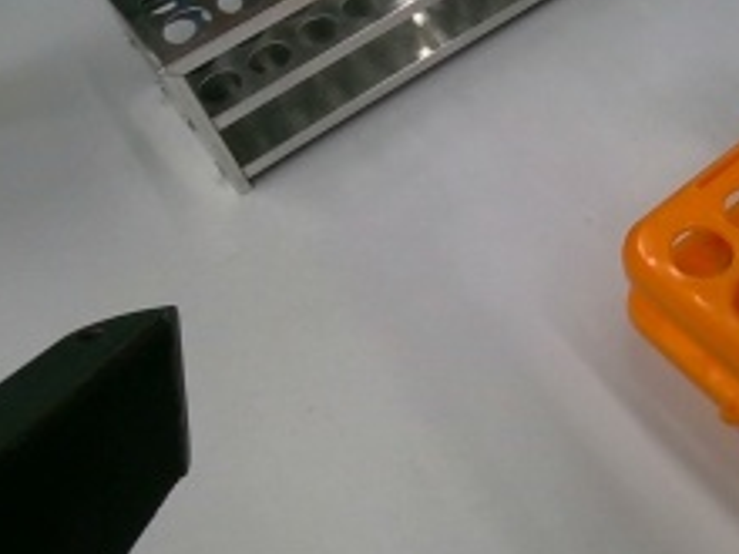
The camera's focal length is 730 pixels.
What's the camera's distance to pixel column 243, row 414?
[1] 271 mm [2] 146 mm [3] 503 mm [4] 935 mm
1
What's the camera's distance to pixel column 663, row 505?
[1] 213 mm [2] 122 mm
1
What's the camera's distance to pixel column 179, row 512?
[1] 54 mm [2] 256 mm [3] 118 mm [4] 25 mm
2
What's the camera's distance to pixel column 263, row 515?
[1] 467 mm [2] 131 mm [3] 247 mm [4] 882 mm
3
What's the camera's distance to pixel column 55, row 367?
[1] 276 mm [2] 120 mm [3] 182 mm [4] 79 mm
4
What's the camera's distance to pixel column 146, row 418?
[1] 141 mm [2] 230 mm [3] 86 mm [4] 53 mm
3
